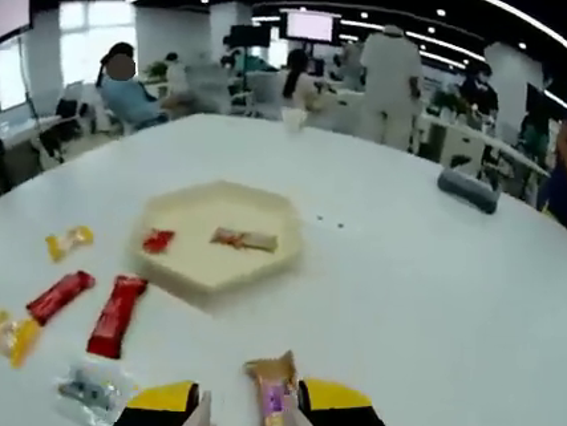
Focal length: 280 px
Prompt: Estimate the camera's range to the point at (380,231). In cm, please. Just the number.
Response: 40.6

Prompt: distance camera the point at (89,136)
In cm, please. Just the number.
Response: 371.0

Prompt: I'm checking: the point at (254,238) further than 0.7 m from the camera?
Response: no

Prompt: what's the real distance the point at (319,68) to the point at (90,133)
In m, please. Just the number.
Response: 3.715

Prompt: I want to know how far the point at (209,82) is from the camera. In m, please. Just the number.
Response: 2.385

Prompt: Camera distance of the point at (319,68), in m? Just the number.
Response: 2.637

